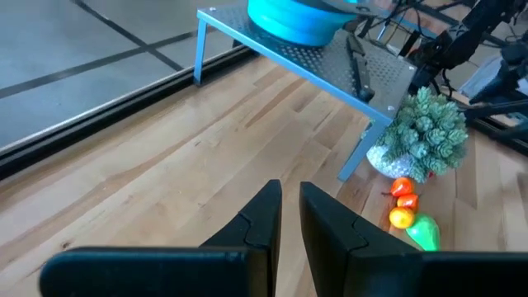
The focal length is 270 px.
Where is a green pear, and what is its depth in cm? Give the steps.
Position in the image: (424, 232)
Opposite edges: (417, 242), (435, 223)
Apparent size = √((435 − 417)² + (242 − 223)²) = 26 px
Actual size ≈ 3.9 cm
Depth = focal length × actual size / apparent size = 270 × 3.9 / 26 = 40.5 cm
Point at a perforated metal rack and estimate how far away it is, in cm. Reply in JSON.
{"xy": [322, 64], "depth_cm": 38.0}
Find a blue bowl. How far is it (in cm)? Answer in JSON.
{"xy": [305, 25], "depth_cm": 35.4}
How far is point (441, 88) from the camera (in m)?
0.720
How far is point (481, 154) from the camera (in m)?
0.591
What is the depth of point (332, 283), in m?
0.070
